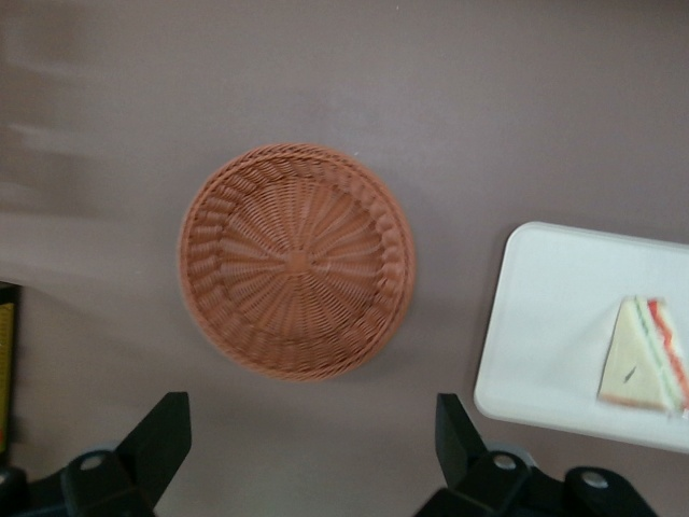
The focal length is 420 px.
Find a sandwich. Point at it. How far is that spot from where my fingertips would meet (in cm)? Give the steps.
Where the fingertips would meet: at (316, 398), depth: about 16.3 cm
Sandwich: at (644, 357), depth: about 54.5 cm
Forward = object depth - fingertip depth = 54.5 - 16.3 = 38.2 cm
Right of the fingertips: about 40.2 cm
Down from the fingertips: about 7.0 cm
Straight-line distance = sqrt(forward^2 + right^2 + down^2) = sqrt(38.2^2 + 40.2^2 + 7.0^2) = 55.9 cm
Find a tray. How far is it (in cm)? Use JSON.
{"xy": [550, 334], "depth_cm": 55.1}
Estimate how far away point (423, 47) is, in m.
0.513
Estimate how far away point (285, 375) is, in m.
0.527
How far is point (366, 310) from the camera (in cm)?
54.5
